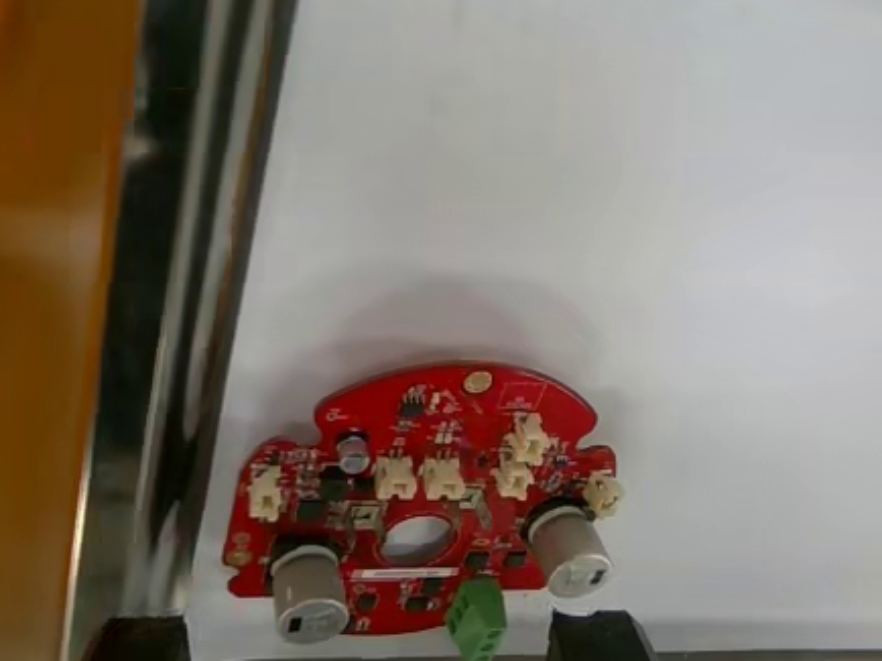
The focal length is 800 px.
How wide is the grey cylindrical component at pixel 307,592, for grasping purposes? Reply in plain English.
Somewhere near 15 mm.
Length of the grey cylindrical component at pixel 307,592 (longest side)? Reply in plain English.
My estimate is 21 mm.
